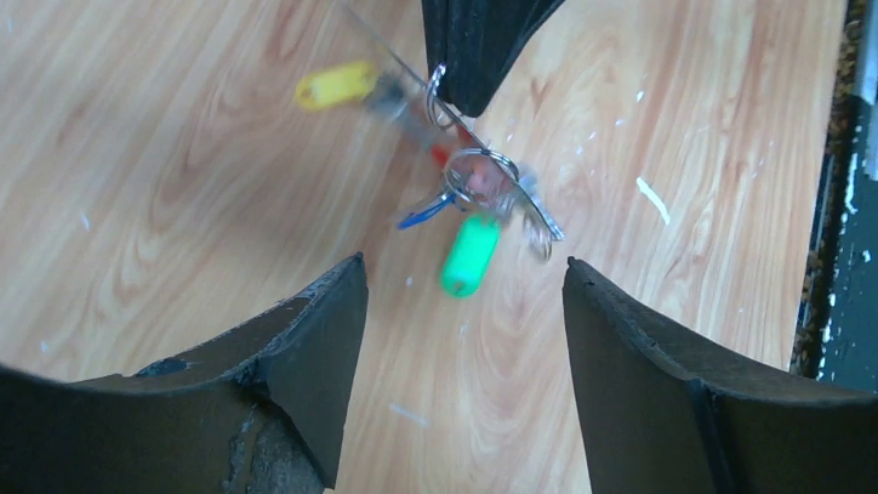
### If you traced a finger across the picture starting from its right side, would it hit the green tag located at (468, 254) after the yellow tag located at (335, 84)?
No.

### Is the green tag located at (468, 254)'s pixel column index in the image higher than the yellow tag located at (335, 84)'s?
Yes.

